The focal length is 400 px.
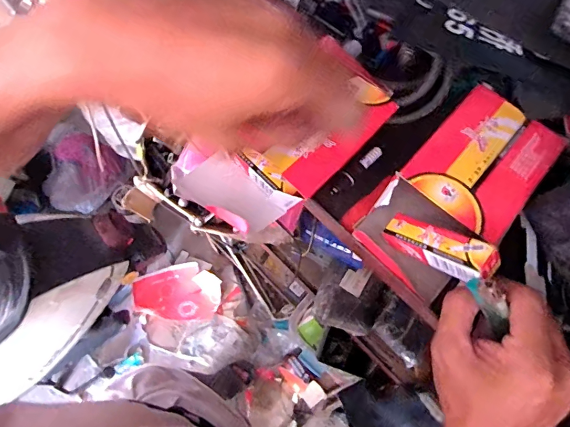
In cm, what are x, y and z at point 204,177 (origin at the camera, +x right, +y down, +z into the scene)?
(-7.1, -3.2, 35.4)

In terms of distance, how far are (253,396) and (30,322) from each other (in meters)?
0.80

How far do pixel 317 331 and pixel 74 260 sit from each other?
25.84 inches

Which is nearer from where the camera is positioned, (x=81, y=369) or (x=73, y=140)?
(x=81, y=369)

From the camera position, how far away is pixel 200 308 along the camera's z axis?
1.52m

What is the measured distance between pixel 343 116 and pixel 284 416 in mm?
1304

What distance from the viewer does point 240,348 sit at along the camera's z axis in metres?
1.47

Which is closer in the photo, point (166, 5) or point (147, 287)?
point (166, 5)

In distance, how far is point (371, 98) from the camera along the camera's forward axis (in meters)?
0.35

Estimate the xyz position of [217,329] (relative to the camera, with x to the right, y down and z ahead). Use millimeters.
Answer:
(-254, 438, 1510)

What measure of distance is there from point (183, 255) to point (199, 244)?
0.245 feet

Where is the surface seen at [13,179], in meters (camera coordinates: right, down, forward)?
(-0.869, -0.109, 1.285)

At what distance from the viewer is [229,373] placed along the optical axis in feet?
4.78

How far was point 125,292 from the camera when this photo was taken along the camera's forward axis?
1448mm

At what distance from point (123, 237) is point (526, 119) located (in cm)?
105.7

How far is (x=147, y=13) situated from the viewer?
0.597 ft

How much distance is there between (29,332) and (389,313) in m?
0.82

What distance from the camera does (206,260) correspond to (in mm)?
1632

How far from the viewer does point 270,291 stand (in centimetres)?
129.9

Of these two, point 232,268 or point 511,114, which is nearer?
point 511,114

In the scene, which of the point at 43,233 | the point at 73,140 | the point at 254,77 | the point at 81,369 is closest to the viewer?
the point at 254,77

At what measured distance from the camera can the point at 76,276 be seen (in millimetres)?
1019

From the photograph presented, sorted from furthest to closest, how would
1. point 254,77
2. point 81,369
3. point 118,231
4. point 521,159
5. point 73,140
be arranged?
1. point 73,140
2. point 81,369
3. point 118,231
4. point 521,159
5. point 254,77
